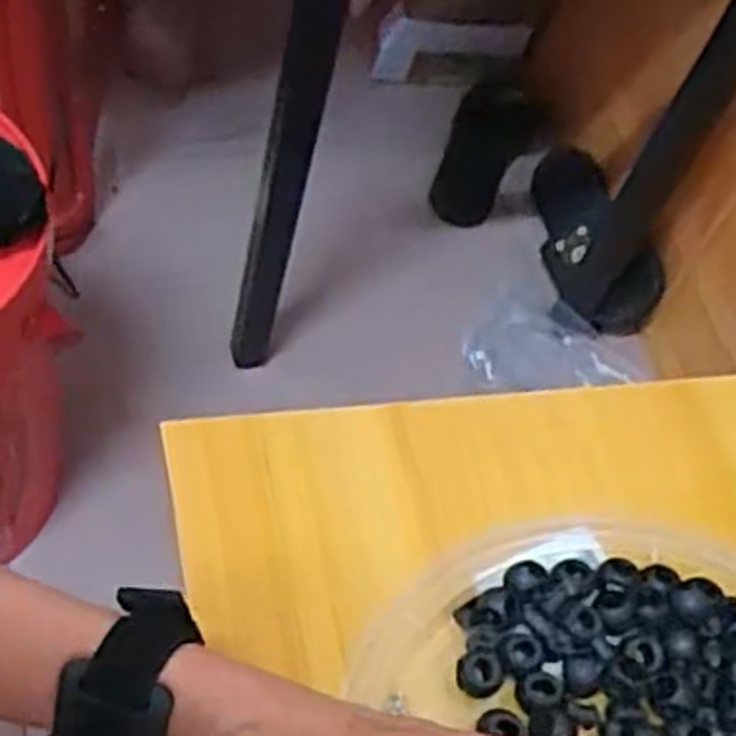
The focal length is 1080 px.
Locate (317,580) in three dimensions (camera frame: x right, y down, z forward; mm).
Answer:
(-21, 88, 446)

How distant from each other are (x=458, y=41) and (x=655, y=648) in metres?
1.005

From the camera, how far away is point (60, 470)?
892 millimetres

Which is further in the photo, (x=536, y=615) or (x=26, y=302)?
(x=26, y=302)

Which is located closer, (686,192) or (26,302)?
(26,302)

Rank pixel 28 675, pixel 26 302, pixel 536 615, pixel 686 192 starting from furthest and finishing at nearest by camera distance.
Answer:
pixel 686 192 → pixel 26 302 → pixel 536 615 → pixel 28 675

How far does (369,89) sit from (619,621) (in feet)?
3.405

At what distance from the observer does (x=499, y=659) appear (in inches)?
16.64

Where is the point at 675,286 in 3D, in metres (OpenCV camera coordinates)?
(0.290, -0.073, 1.127)

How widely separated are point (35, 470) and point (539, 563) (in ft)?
1.639

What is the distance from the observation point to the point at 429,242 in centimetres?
123.0

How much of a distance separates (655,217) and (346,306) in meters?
0.312

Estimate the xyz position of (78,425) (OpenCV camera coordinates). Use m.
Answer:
(-0.245, 0.049, 0.893)

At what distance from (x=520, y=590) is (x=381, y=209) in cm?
86.3

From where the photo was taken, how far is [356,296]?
3.892ft

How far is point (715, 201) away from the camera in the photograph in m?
1.082

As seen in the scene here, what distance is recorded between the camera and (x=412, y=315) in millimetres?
1172

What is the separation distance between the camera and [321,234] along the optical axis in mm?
1228

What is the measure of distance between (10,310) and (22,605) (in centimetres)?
41.1

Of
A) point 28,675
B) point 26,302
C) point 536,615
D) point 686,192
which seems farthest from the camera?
point 686,192

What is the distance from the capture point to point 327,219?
123.9cm

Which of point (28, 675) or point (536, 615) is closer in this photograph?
point (28, 675)

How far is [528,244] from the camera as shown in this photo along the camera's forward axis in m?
1.215
